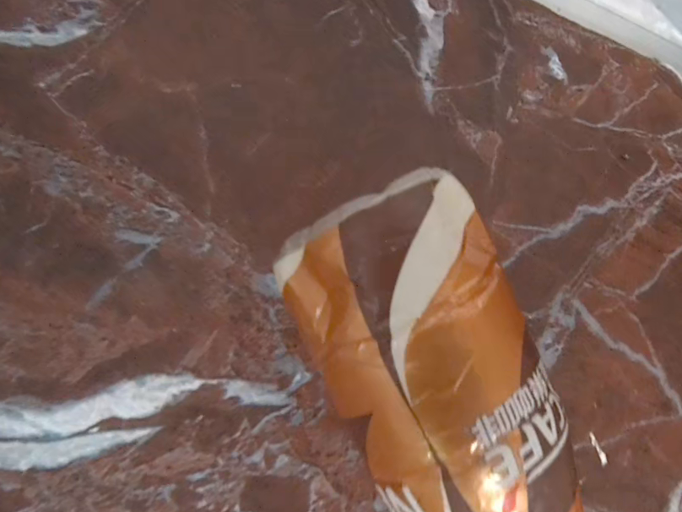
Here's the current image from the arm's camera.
From the viewpoint of this photo, point 527,85 is 22.2 centimeters away.
The estimated depth of point 175,231 from the camera is 19.6 centimeters.
The camera depth at point 468,187 is 20.9 centimeters.
